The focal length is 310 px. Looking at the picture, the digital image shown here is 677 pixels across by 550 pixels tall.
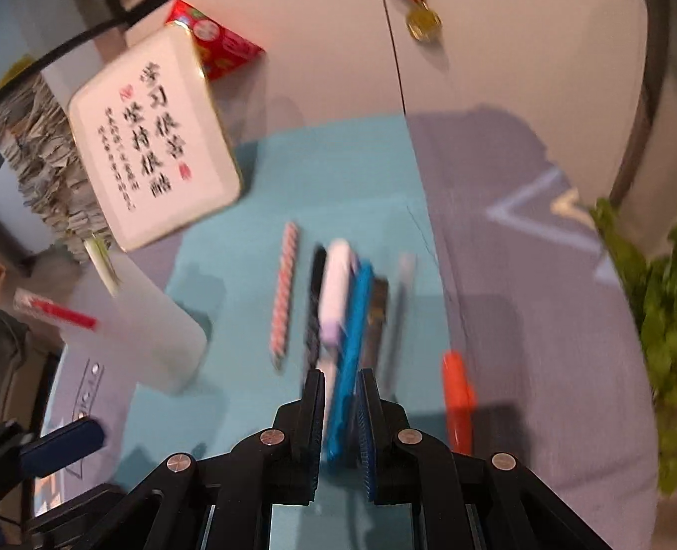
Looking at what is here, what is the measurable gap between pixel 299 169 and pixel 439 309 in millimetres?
229

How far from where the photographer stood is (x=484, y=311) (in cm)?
18.6

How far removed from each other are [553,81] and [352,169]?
0.49 metres

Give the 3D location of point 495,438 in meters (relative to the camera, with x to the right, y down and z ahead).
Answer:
(0.088, 0.090, 0.138)

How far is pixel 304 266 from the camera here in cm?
24.5

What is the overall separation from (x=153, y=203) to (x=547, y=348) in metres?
0.41

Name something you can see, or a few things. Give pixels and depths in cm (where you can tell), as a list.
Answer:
- black pen [315,308]
- white-lilac pen [336,292]: 19.5 cm
- blue pen [352,337]: 18.6 cm
- pink patterned pen [285,297]: 22.4 cm
- orange marker [457,402]: 14.9 cm

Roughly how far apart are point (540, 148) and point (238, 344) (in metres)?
0.37

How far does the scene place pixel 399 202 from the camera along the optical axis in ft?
0.87

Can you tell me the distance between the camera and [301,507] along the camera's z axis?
0.453ft

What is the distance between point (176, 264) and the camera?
0.29 meters

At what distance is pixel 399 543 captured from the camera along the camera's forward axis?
0.376 ft

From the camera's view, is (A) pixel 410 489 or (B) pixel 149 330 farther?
(B) pixel 149 330

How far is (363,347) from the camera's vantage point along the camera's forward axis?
0.19m

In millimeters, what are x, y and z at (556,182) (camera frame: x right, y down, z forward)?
(215, -97, 239)

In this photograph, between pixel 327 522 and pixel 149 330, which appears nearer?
pixel 327 522

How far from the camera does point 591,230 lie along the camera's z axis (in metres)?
0.20

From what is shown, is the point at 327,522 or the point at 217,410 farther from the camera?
the point at 217,410
